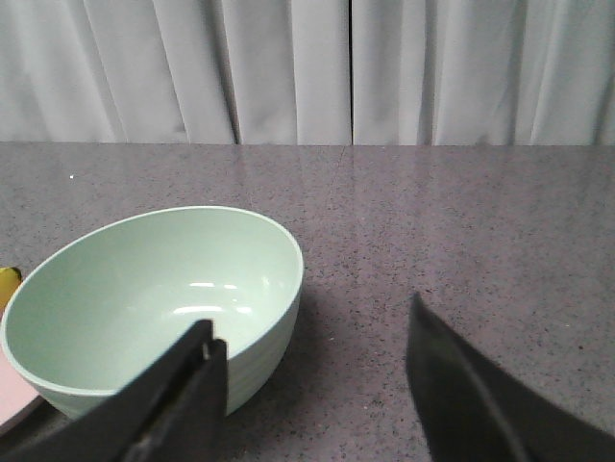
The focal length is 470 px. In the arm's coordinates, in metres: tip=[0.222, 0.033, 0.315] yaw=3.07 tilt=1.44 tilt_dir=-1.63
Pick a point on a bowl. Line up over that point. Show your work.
Bowl: at (99, 312)
Going straight down, the gripper lands: below the image
Gap right in the image ≈ -0.187 m
Gap up in the image ≈ 0.215 m
Image right, in the arm's axes = (cos(yaw), sin(yaw)) = (cos(3.07), sin(3.07)) = (-0.997, 0.072)
Image up, in the arm's axes = (-sin(yaw), cos(yaw)) = (-0.072, -0.997)
Move = gap right × image right + gap up × image up = -0.187 × (-0.997, 0.072) + 0.215 × (-0.072, -0.997) = (0.171, -0.228) m
New position = tip + move = (0.222, 0.033) + (0.171, -0.228) = (0.393, -0.195) m
Distance to move = √(0.171² + (-0.228)²) = 0.285 m
Lined up before the move (within 0.02 m)? 0.285 ≥ 0.02, so no
